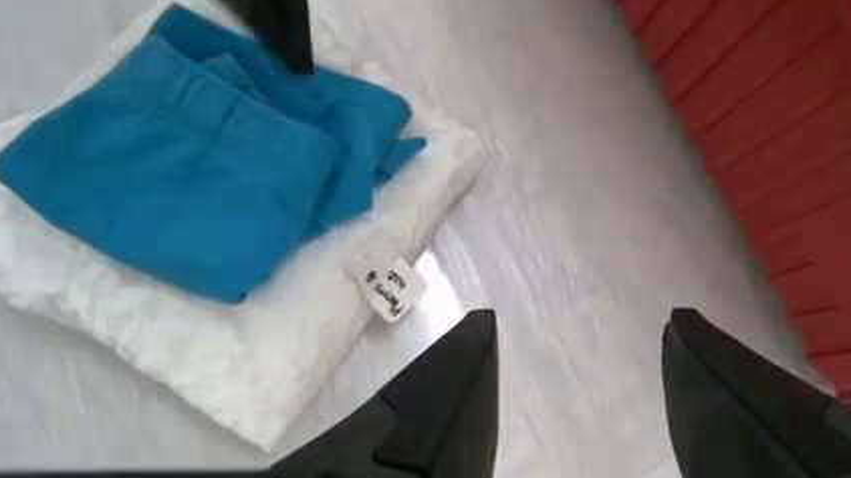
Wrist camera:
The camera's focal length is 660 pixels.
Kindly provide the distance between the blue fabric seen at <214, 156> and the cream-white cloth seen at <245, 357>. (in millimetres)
124
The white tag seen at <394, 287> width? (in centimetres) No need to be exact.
5
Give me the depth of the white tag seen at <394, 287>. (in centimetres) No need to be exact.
44
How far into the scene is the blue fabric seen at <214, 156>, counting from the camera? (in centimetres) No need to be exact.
38
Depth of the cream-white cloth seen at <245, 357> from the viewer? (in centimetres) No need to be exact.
40
